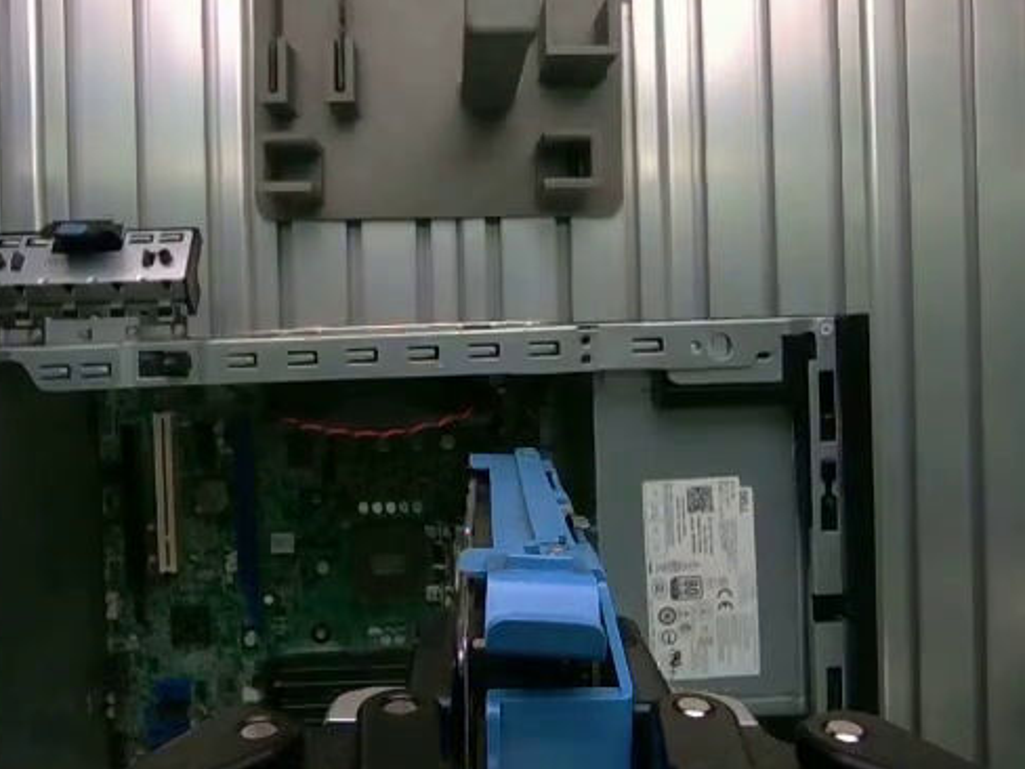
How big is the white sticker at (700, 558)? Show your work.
Actual span ≈ 7.7 cm
Opposite edges: (697, 479), (705, 678)
Span in the image = √((705 − 697)² + (678 − 479)²) = 199 px
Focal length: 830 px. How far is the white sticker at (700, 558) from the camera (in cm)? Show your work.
Depth = focal length × actual span ÷ span in the image = 830 × 7.7 ÷ 199 = 32.1 cm
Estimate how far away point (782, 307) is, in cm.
47.5
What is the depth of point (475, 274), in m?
0.47
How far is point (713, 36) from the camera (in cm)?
47.5
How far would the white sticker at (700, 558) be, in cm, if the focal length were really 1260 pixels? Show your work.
Depth = focal length × actual span ÷ span in the image = 1260 × 7.7 ÷ 199 = 48.8 cm
